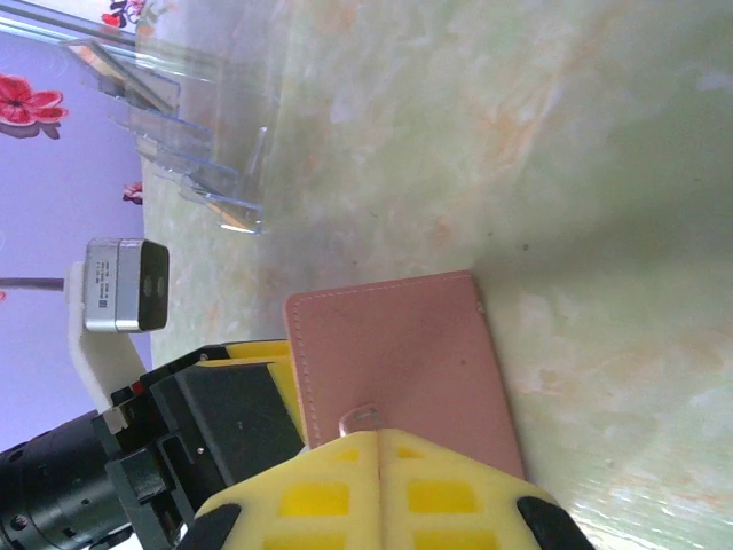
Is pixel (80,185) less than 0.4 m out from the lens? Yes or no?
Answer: no
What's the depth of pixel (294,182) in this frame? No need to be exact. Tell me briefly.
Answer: It's roughly 0.30 m from the lens.
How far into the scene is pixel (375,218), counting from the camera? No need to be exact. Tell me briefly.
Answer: The depth is 0.24 m.
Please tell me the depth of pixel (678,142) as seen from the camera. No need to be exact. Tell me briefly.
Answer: About 0.13 m.
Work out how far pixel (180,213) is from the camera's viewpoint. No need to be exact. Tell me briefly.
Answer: Pixel (180,213) sits about 0.50 m away.
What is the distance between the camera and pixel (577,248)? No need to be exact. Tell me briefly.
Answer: Maybe 0.15 m.
